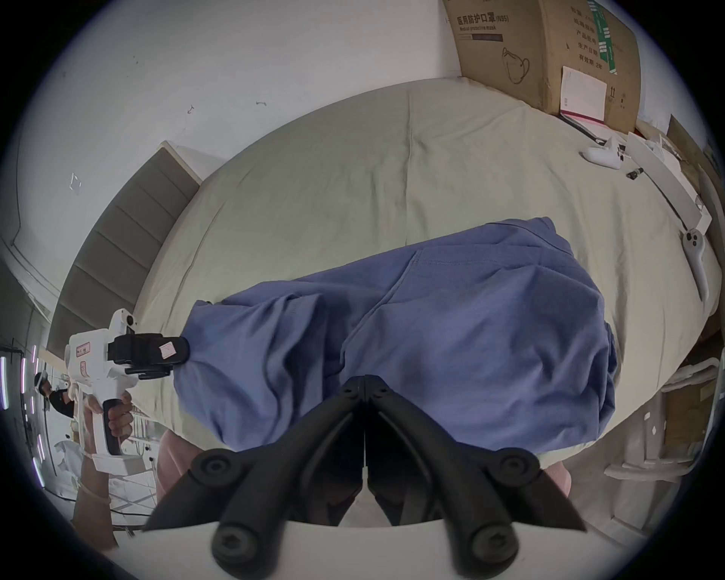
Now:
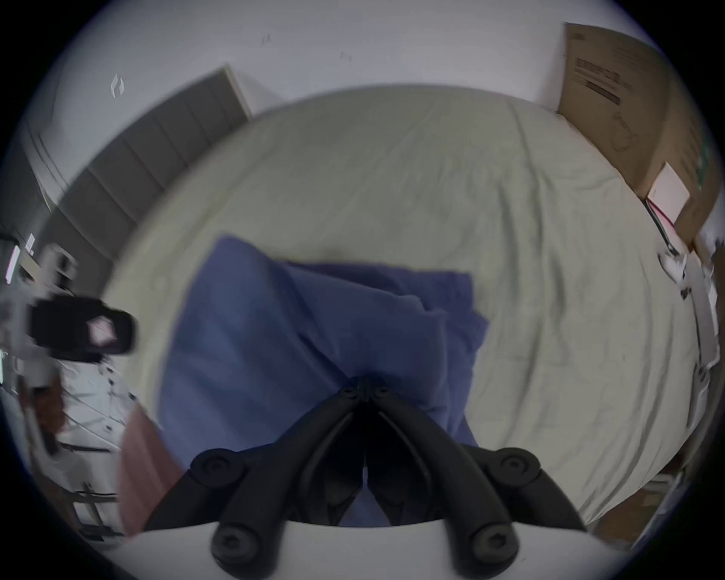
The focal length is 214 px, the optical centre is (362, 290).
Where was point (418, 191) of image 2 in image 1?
[310, 206]
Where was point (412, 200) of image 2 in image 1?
[306, 215]
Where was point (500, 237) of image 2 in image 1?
[368, 213]
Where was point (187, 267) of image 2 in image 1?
[179, 317]
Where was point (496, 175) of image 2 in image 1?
[372, 164]
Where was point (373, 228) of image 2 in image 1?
[282, 246]
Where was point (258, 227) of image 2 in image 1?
[217, 272]
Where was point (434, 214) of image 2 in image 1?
[319, 219]
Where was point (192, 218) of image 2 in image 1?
[174, 283]
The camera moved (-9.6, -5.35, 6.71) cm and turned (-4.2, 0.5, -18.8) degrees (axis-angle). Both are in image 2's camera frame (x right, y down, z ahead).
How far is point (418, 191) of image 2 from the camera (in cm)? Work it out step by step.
Same point in image 1: (310, 206)
Lens distortion: too large to triangulate
Estimated depth ≈ 22.4 cm
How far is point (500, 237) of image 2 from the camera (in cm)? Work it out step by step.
Same point in image 1: (368, 213)
Lens distortion: too large to triangulate
Estimated depth ≈ 17.7 cm
